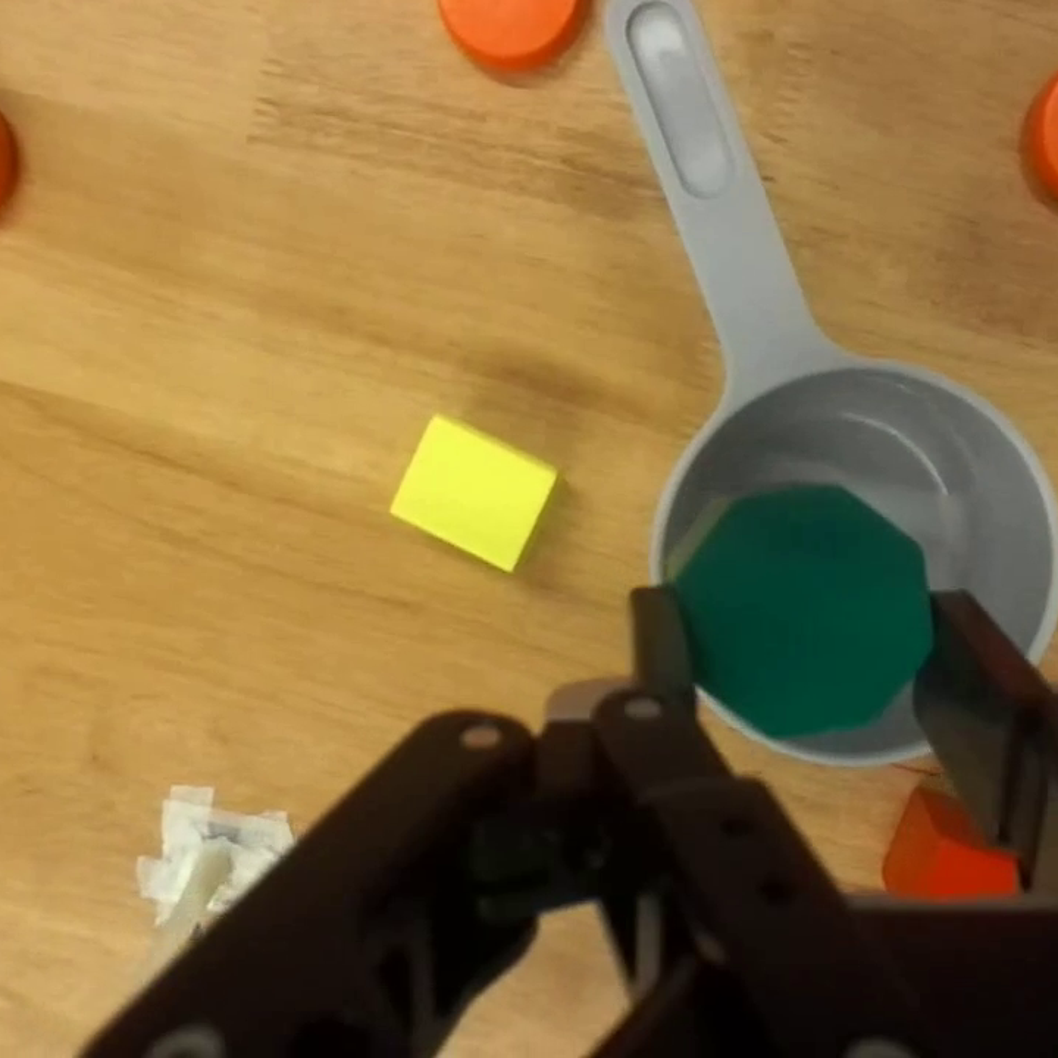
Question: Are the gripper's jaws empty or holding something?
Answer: Holding something green

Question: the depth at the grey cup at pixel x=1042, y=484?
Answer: 0.22 m.

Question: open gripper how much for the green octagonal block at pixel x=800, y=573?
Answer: 0.04 m.

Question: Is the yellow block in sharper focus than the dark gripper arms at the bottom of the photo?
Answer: Yes, the arms are blurrier

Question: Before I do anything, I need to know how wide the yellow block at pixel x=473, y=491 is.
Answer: 0.03 m.

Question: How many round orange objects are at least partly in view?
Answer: Three

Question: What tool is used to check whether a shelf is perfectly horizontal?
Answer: A spirit level

